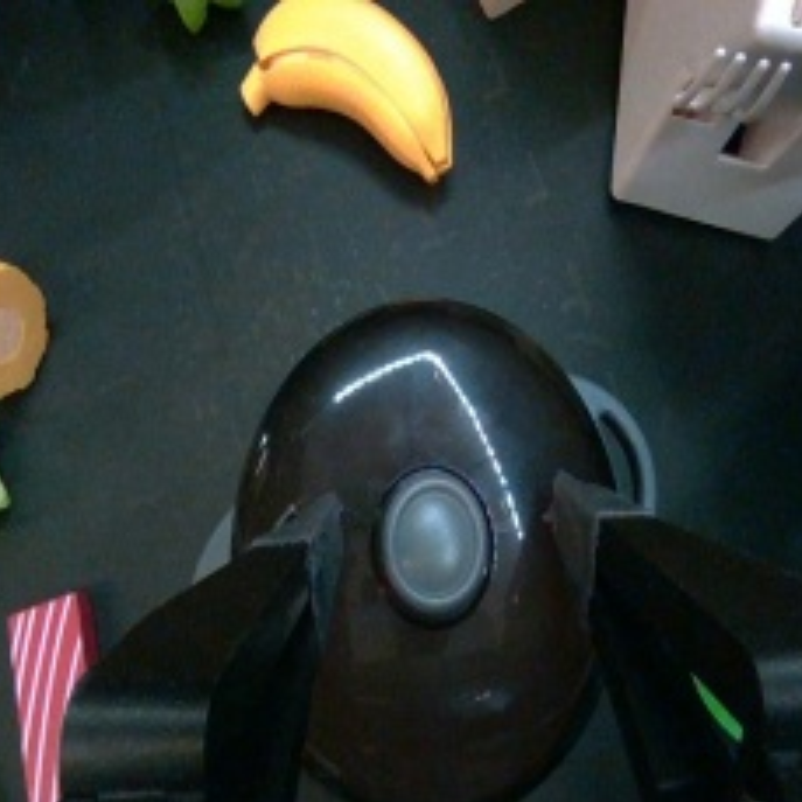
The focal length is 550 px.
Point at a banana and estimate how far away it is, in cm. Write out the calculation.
Position in the image: (358, 78)
Opposite edges: (258, 38), (451, 111)
Apparent size = √((451 - 258)² + (111 - 38)²) = 206 px
True size ≈ 8.0 cm
Distance = focal length × true size / apparent size = 550 × 8.0 / 206 = 21.4 cm
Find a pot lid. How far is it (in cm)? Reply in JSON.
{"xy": [422, 562], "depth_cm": 13.5}
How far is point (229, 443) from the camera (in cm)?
21.4
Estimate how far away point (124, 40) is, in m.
0.239
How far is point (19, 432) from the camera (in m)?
0.211
